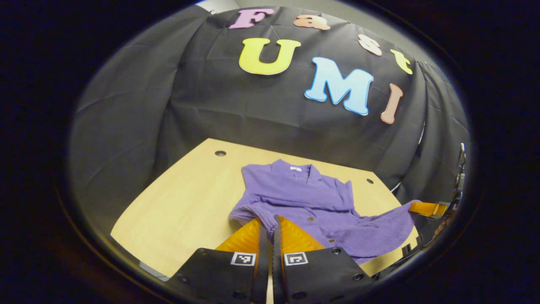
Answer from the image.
the purple garment seen at <295, 194> range from camera: 42.2 centimeters
the wooden table seen at <185, 210> range from camera: 29.8 centimeters
the surface at <288, 75> range from camera: 60.8 centimeters
the surface at <232, 125> range from camera: 77.6 centimeters
the surface at <236, 223> range from camera: 31.1 centimeters
